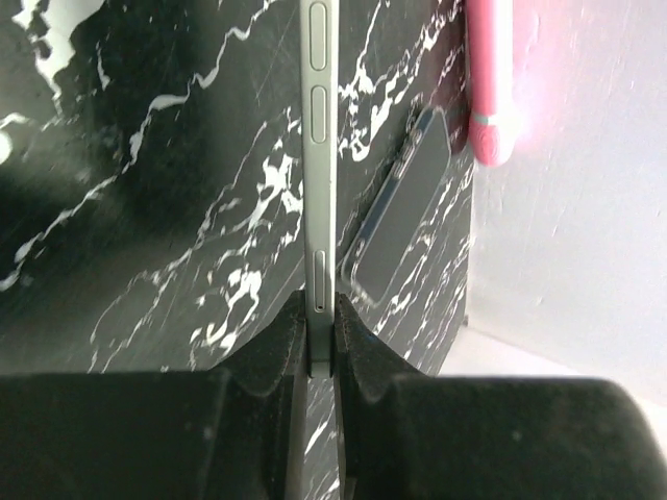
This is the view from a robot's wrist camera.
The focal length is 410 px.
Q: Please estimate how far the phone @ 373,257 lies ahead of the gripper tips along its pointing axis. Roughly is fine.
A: 10 cm.
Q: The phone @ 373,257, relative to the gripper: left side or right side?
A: Right.
